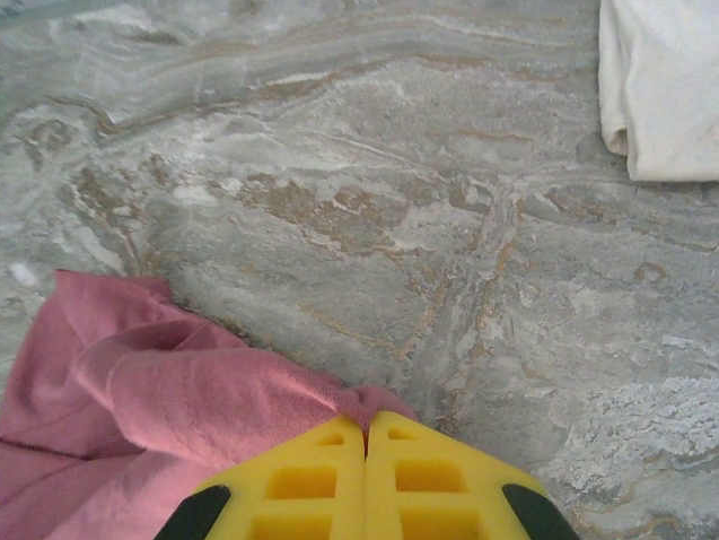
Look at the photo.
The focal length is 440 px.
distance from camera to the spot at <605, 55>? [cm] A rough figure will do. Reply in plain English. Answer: About 26 centimeters from the camera.
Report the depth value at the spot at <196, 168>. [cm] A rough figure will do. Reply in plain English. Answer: 33 centimeters.
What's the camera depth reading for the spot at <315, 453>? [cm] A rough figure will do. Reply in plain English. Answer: Depth: 7 centimeters.
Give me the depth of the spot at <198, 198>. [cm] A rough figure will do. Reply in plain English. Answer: It's about 32 centimeters away.
